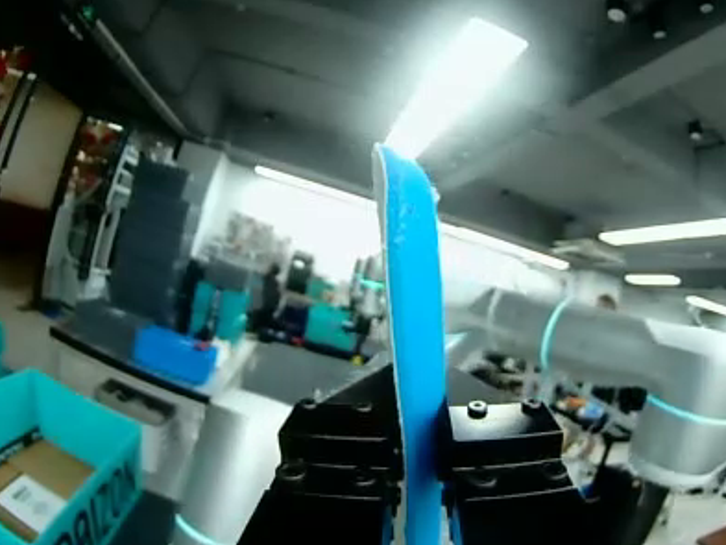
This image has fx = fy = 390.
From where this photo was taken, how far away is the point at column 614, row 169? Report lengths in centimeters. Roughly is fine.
309 cm
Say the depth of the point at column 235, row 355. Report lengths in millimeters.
1939 mm
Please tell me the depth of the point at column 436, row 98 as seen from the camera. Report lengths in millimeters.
1824 mm
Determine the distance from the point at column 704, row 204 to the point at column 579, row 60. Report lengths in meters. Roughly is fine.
2.02 m
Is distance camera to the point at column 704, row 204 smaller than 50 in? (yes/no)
no
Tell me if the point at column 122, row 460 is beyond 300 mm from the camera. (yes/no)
yes
